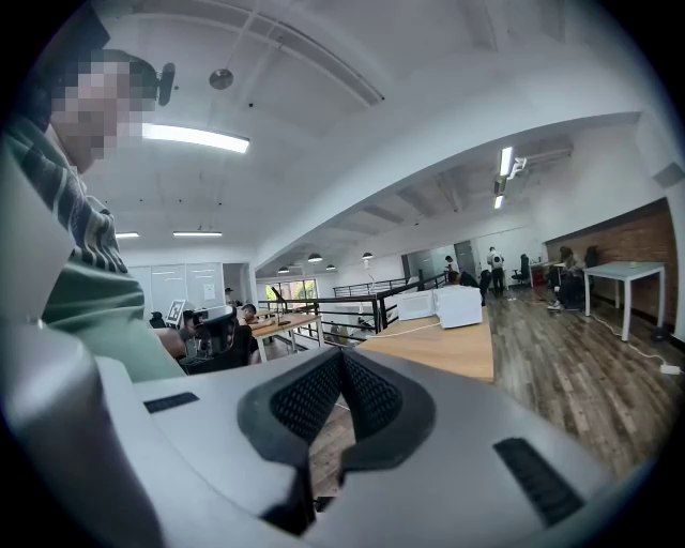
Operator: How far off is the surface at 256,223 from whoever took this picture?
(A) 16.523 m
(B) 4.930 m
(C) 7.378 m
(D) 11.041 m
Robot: (B)
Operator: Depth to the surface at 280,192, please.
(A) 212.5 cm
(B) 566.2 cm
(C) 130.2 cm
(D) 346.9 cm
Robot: (D)
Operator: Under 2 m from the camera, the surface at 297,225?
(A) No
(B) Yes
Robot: (A)
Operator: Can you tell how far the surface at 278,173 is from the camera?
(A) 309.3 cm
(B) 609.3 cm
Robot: (A)
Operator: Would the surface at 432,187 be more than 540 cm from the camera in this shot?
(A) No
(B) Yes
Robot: (A)
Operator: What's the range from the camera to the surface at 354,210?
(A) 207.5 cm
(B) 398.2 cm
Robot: (A)
